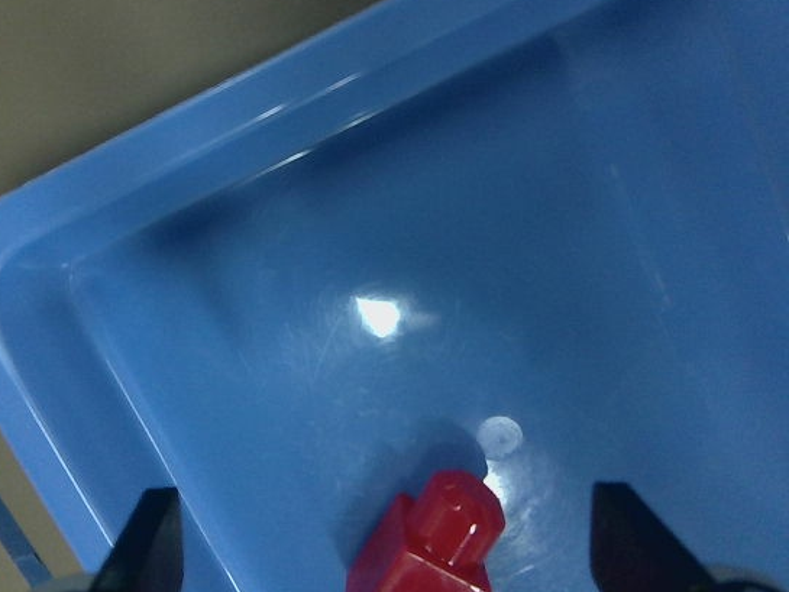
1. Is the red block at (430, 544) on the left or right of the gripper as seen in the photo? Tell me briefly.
Easy: right.
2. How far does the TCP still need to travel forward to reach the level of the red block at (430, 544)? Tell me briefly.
It's 1.6 inches.
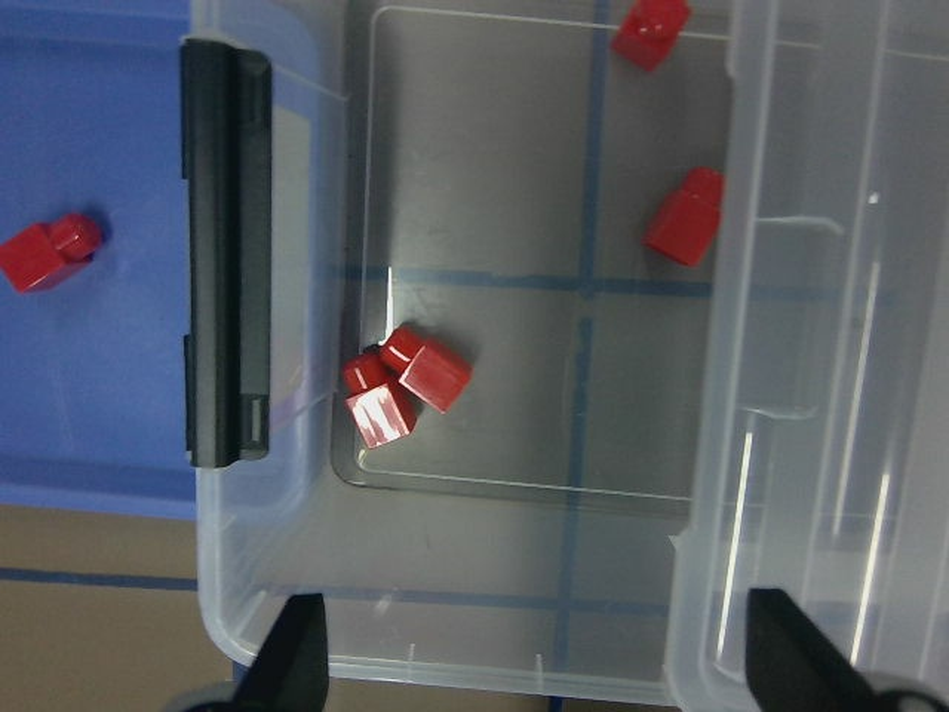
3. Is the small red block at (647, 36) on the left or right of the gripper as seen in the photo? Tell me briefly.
Easy: right.
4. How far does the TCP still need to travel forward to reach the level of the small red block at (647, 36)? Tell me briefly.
It's 9.9 inches.
